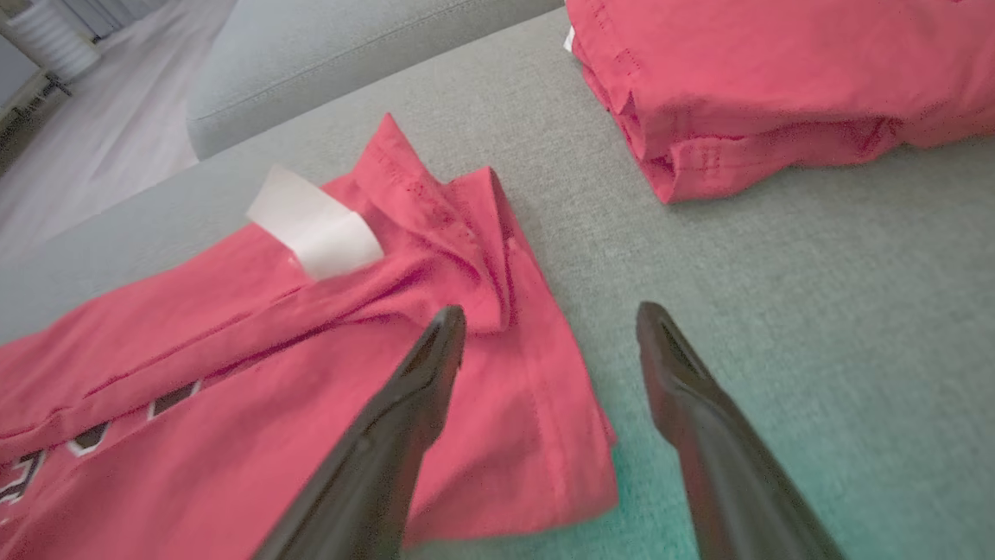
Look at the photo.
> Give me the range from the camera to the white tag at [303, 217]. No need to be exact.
Approximately 157 millimetres.
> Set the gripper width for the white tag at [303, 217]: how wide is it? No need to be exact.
Approximately 24 millimetres.
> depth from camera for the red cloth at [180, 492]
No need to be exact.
Approximately 137 millimetres.
